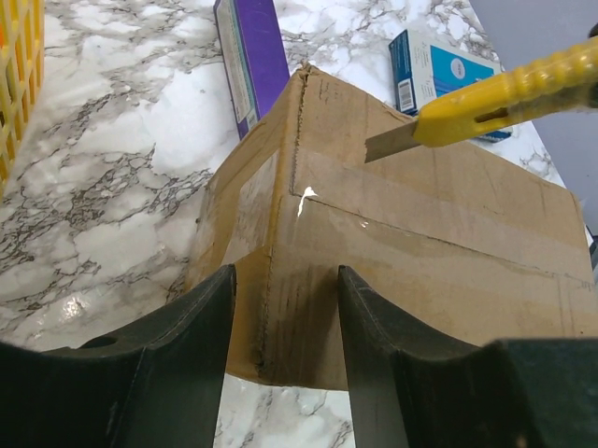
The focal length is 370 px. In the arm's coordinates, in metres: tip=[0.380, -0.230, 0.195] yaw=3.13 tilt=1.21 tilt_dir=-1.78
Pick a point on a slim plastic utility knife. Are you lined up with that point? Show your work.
Slim plastic utility knife: pixel (559, 83)
Spot straight below the gripper: (285, 274)
Offset right in the picture ≈ 0.025 m
Offset up in the picture ≈ 0.033 m
Picture right, in the arm's axes = (cos(yaw), sin(yaw)) = (cos(3.13), sin(3.13)) = (-1.000, 0.012)
Picture up, in the arm's axes = (-sin(yaw), cos(yaw)) = (-0.012, -1.000)
Move = offset right × picture right + offset up × picture up = 0.025 × (-1.000, 0.012) + 0.033 × (-0.012, -1.000) = (-0.025, -0.033) m
Goal = tip + move = (0.380, -0.230) + (-0.025, -0.033) = (0.355, -0.263) m
Distance to move = √((-0.025)² + (-0.033)²) = 0.041 m
Lined up (within 0.02 m)? 0.041 ≥ 0.02, so no
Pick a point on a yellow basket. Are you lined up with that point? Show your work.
Yellow basket: pixel (21, 16)
Spot straight below the gripper: (285, 274)
Offset right in the picture ≈ -0.120 m
Offset up in the picture ≈ 0.128 m
Picture right, in the arm's axes = (cos(yaw), sin(yaw)) = (cos(3.13), sin(3.13)) = (-1.000, 0.012)
Picture up, in the arm's axes = (-sin(yaw), cos(yaw)) = (-0.012, -1.000)
Move = offset right × picture right + offset up × picture up = -0.120 × (-1.000, 0.012) + 0.128 × (-0.012, -1.000) = (0.118, -0.129) m
Goal = tip + move = (0.380, -0.230) + (0.118, -0.129) = (0.498, -0.359) m
Distance to move = √(0.118² + (-0.129)²) = 0.175 m
Lined up (within 0.02 m)? 0.175 ≥ 0.02, so no
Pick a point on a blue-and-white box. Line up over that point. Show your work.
Blue-and-white box: pixel (431, 69)
Spot straight below the gripper: (285, 274)
Offset right in the picture ≈ 0.263 m
Offset up in the picture ≈ 0.306 m
Picture right, in the arm's axes = (cos(yaw), sin(yaw)) = (cos(3.13), sin(3.13)) = (-1.000, 0.012)
Picture up, in the arm's axes = (-sin(yaw), cos(yaw)) = (-0.012, -1.000)
Move = offset right × picture right + offset up × picture up = 0.263 × (-1.000, 0.012) + 0.306 × (-0.012, -1.000) = (-0.267, -0.303) m
Goal = tip + move = (0.380, -0.230) + (-0.267, -0.303) = (0.113, -0.533) m
Distance to move = √((-0.267)² + (-0.303)²) = 0.404 m
Lined up to begin with (within 0.02 m)? 0.404 ≥ 0.02, so no
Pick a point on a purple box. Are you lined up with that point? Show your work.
Purple box: pixel (256, 65)
Spot straight below the gripper: (285, 274)
Offset right in the picture ≈ 0.024 m, after correcting for the viewing angle (in raw pixels, the point is left of the landing spot)
Offset up in the picture ≈ 0.202 m
Picture right, in the arm's axes = (cos(yaw), sin(yaw)) = (cos(3.13), sin(3.13)) = (-1.000, 0.012)
Picture up, in the arm's axes = (-sin(yaw), cos(yaw)) = (-0.012, -1.000)
Move = offset right × picture right + offset up × picture up = 0.024 × (-1.000, 0.012) + 0.202 × (-0.012, -1.000) = (-0.026, -0.202) m
Goal = tip + move = (0.380, -0.230) + (-0.026, -0.202) = (0.354, -0.432) m
Distance to move = √((-0.026)² + (-0.202)²) = 0.204 m
Lined up (within 0.02 m)? 0.204 ≥ 0.02, so no
